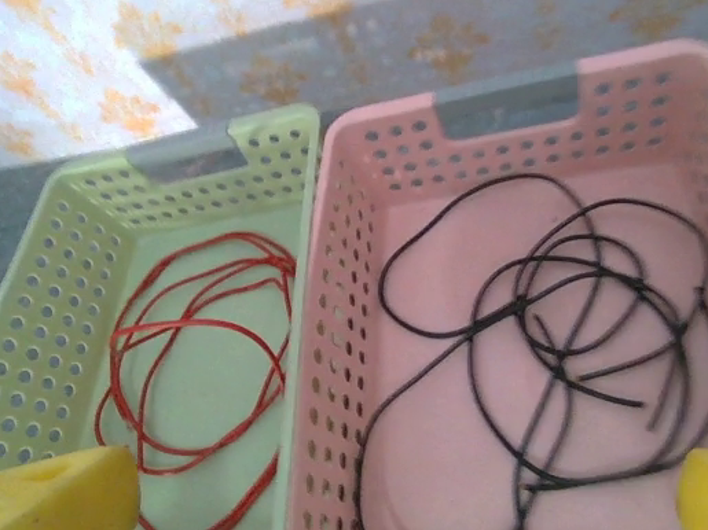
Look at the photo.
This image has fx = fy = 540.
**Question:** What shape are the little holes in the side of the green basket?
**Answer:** The little holes are round or oval.

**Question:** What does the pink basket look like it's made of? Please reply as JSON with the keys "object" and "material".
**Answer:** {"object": "pink basket", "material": "plastic"}

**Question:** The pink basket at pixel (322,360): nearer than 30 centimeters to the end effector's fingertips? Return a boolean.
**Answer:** true

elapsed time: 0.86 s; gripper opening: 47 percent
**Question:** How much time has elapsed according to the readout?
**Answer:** 0.86 s

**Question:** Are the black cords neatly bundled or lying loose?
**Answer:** Lying loose and tangled

